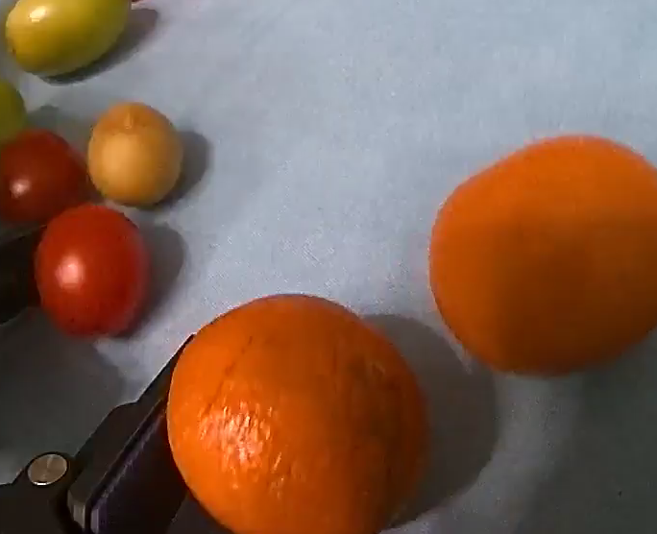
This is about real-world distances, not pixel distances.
Question: how far away is the point at [32, 1] from the point at [202, 360]
Round it.
Answer: 15 cm

Question: What's the camera depth reading for the point at [486, 424]? Round it.
Answer: 11 cm

Question: Judging from the image, how far is the point at [373, 368] from the point at [486, 424]? Round it.
Answer: 4 cm

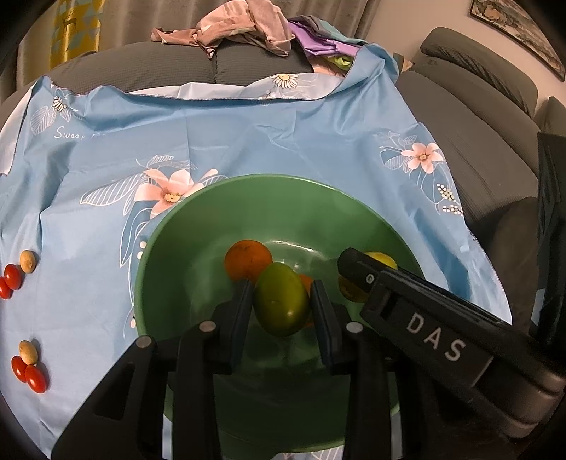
Question: how far away is the point at [314, 256] from the point at [115, 117]
Round it.
Answer: 49 cm

Question: What's the camera depth reading for the point at [115, 117]? Round it.
Answer: 31 cm

Question: Judging from the image, how far is the point at [249, 48] from the point at [361, 237]? Round it.
Answer: 54 cm

